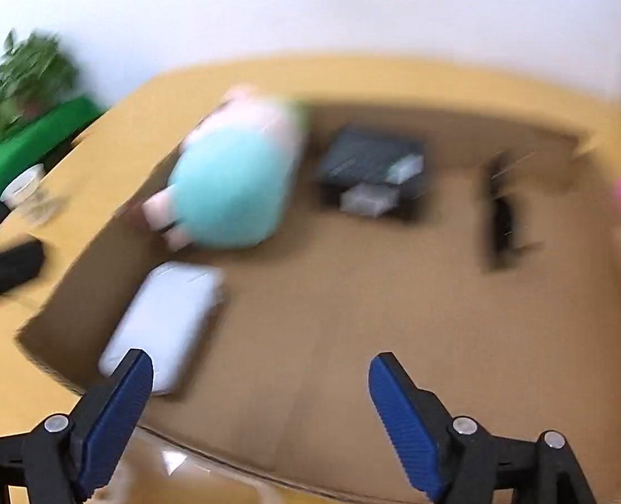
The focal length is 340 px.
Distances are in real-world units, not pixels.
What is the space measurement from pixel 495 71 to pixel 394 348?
740 mm

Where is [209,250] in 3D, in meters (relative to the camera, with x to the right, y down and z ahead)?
(-0.093, -0.001, 0.309)

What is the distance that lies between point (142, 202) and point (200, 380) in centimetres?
14.7

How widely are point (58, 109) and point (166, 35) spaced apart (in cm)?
50.2

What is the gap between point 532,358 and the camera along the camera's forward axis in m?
0.210

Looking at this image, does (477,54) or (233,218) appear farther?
(477,54)

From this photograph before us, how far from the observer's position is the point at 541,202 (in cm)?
31.8

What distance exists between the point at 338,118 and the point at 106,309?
0.991 feet

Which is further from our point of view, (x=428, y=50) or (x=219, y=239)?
(x=428, y=50)

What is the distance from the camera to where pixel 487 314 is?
0.240 meters

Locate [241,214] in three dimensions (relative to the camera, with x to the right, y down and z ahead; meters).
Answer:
(-0.053, -0.029, 0.257)

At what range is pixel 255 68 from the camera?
72.3 cm

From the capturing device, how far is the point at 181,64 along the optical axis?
842mm

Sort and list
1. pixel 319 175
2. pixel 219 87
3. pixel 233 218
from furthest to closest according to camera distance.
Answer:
pixel 219 87, pixel 319 175, pixel 233 218

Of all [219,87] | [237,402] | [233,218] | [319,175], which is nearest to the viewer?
[237,402]

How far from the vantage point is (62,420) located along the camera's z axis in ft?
0.200

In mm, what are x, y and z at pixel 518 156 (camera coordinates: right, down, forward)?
(240, -107, 327)

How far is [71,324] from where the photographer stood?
7.96 inches

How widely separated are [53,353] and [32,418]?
0.102m

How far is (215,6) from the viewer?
0.696m

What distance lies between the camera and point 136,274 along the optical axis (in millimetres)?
267

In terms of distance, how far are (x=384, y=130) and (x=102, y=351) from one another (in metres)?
0.346
